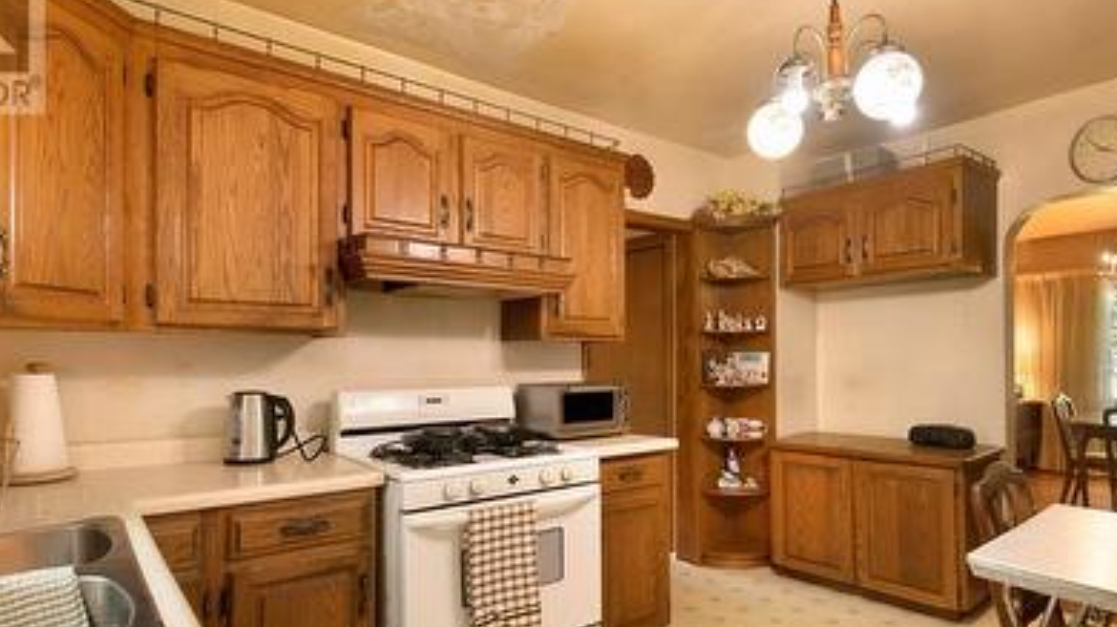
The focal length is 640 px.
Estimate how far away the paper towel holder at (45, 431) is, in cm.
183.0
